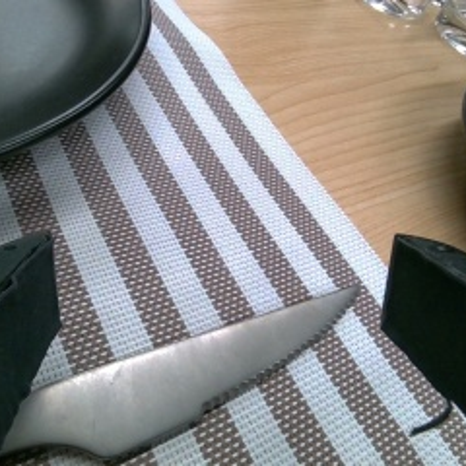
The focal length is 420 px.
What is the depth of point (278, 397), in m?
0.12
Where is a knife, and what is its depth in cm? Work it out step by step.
Pixel: (181, 381)
Endpoints: (141, 357), (167, 436)
Span in pixels = sqrt((167 - 141)^2 + (436 - 357)^2) = 83 px
True span ≈ 2.1 cm
Distance = focal length * true span / span in pixels = 420 * 2.1 / 83 = 10.6 cm
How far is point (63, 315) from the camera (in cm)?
11.7
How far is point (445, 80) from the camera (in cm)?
26.2
